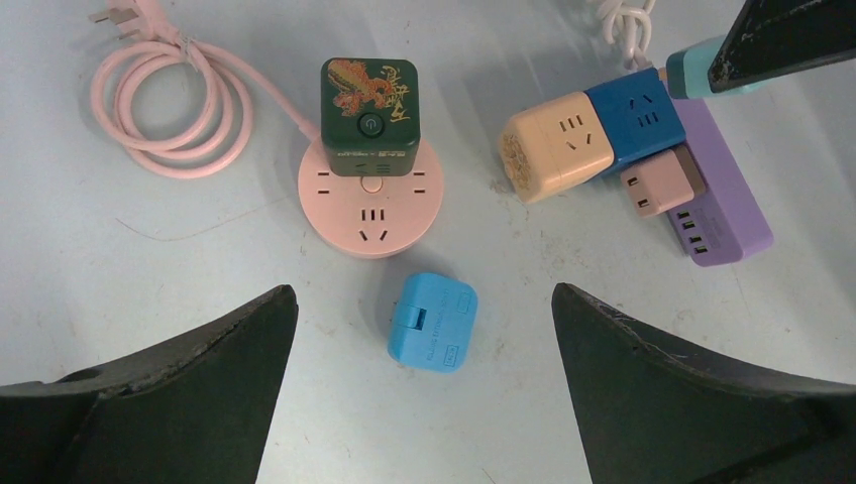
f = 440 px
Prompt: Sliding the round pink socket away from the small pink adapter at pixel 658,184? Push it left or right, as the camera sees it?
Response: left

Prompt: Suppose I flip the picture like a mirror. Where does the small pink adapter at pixel 658,184 land relative to the round pink socket: left or right?
Response: left

Prompt: If y counts upward from the bottom of the image, does min(y of the round pink socket, y of the light blue plug adapter at pixel 432,322) equal the y of the round pink socket?
Response: no

Prompt: If y increases upward from the bottom of the image, is the y of the light blue plug adapter at pixel 432,322 minus the y of the small pink adapter at pixel 658,184 negative or positive?
Response: negative

